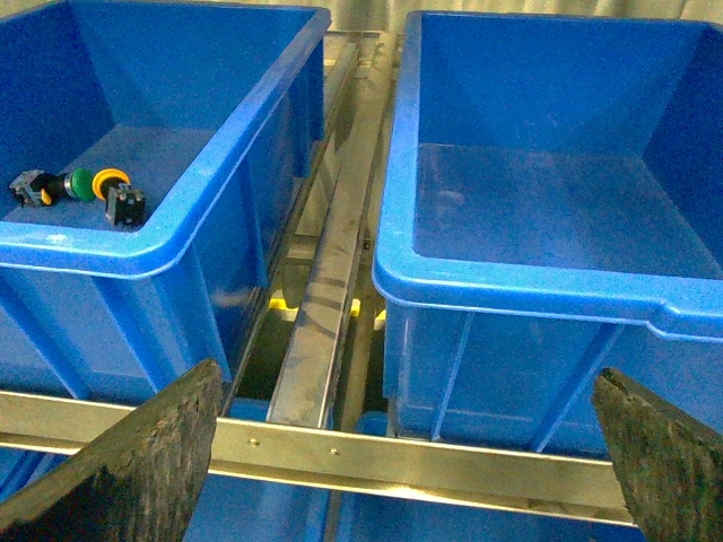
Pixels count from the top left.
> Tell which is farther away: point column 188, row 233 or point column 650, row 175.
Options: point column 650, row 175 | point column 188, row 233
point column 650, row 175
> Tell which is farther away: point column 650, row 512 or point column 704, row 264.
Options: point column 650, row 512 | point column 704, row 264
point column 704, row 264
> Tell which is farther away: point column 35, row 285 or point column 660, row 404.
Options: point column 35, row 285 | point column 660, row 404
point column 35, row 285
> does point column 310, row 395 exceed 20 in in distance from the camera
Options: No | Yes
No
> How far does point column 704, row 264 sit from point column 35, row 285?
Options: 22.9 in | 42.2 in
22.9 in
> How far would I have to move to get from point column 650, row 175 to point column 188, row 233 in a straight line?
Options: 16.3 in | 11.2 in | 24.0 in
24.0 in
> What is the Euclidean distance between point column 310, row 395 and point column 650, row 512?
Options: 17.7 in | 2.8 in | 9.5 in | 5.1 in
9.5 in
